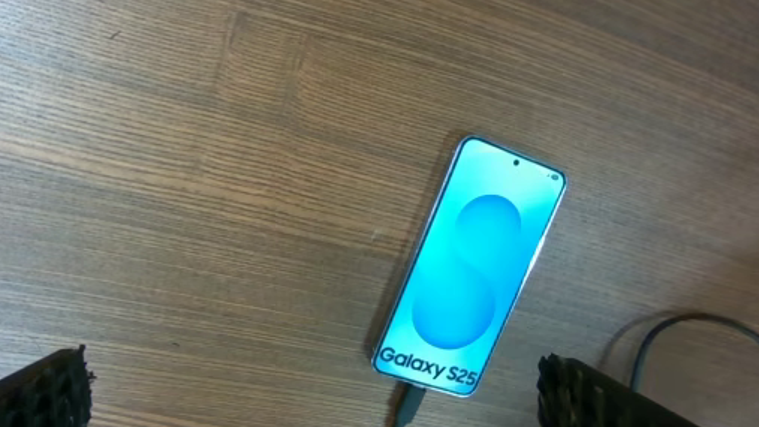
**What lateral correction lines the TCP up with the phone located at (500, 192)? Reply in plain English.**
Roughly 10.0 cm right for the phone.

**Depth estimate for the phone, please. Reply in plain English.**
Somewhere near 27.3 cm.

